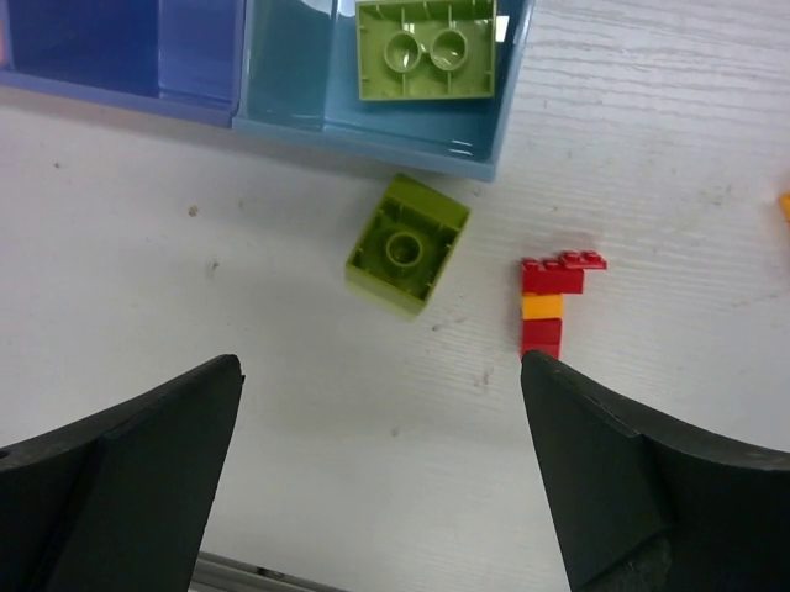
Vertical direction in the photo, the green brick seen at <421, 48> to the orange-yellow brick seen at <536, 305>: down.
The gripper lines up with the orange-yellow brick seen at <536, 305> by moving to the right.
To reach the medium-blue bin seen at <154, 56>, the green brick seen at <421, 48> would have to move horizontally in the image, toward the left.
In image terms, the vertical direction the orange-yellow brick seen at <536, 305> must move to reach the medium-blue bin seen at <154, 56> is up.
